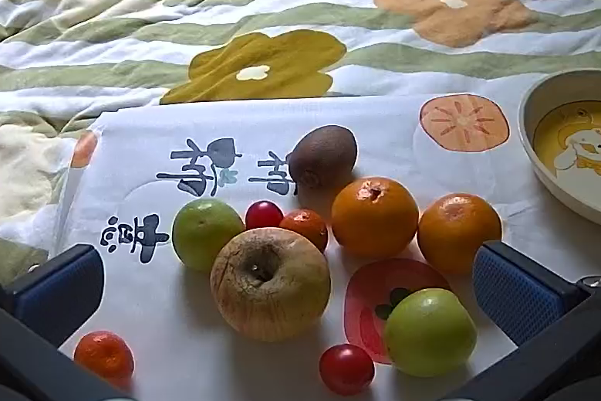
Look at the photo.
(1) Which direction would be a mistaken instruction for sliding from the green apples over to the small tangerine @ (103,355) in this image, left or right?
Solution: Right
(2) If the only one of the green apples and the kiwi left unmoved is the one nearest the lens, is the green apples left unmoved?
Solution: Yes
(3) If the photo were cut along a vertical line running between the small tangerine @ (103,355) and the green apples, which piece would hold the small tangerine @ (103,355), the left or right one?
Solution: Left
